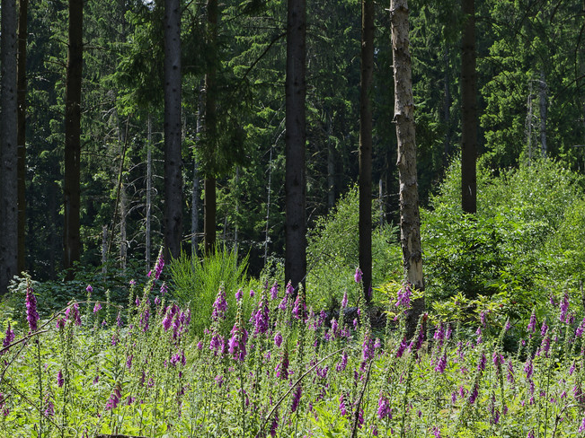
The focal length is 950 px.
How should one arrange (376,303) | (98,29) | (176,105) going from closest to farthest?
1. (376,303)
2. (176,105)
3. (98,29)

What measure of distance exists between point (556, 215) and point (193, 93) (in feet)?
36.1

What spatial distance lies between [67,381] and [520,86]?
35961mm

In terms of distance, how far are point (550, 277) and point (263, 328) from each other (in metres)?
12.7

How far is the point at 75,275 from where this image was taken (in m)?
17.3

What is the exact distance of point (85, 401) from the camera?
17.2 ft

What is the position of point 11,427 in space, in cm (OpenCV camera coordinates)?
(-150, 111, 486)

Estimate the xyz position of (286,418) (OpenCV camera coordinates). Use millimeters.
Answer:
(-31, 979, 4626)

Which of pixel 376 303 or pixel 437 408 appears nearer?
pixel 437 408

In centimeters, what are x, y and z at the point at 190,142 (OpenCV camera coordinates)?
(-255, -189, 2361)

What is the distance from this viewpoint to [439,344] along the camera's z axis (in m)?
7.64

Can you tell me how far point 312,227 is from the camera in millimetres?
45249

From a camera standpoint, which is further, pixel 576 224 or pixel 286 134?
pixel 576 224

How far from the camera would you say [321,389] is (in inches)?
217

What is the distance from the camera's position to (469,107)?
2053 cm

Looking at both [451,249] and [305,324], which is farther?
[451,249]

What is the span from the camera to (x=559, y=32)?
1326 inches

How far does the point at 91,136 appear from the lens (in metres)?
42.1

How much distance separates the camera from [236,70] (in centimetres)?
3836

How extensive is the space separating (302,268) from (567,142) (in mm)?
24389

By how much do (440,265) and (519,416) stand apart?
11123 millimetres

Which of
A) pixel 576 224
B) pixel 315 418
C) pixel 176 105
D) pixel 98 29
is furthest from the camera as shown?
pixel 98 29

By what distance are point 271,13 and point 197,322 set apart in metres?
33.8
